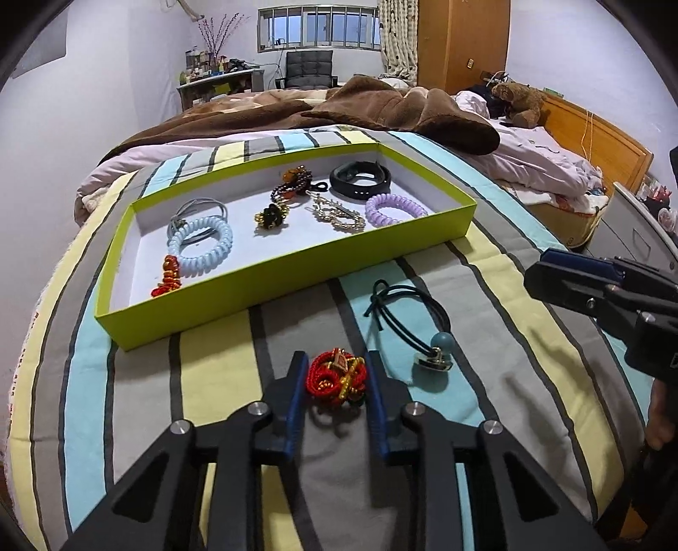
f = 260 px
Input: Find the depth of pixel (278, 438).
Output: 6.8 cm.
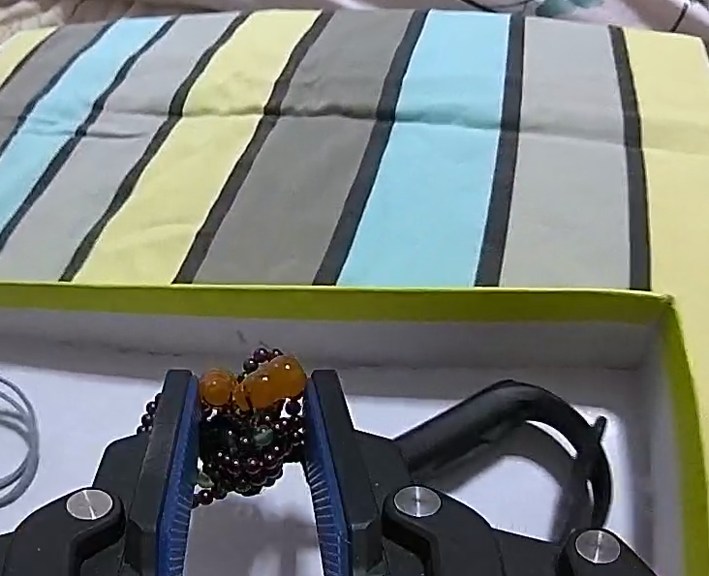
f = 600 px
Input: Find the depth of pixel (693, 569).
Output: 10.4 cm.
